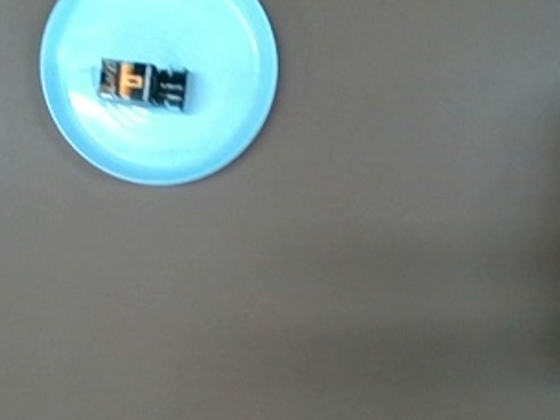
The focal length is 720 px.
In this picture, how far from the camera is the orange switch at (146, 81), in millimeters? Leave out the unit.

538

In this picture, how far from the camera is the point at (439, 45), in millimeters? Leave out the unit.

598

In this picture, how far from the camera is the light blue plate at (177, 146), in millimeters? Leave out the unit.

578

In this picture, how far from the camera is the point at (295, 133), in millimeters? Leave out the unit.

590

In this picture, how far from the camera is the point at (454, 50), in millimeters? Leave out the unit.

600

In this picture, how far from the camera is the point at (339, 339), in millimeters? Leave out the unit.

603

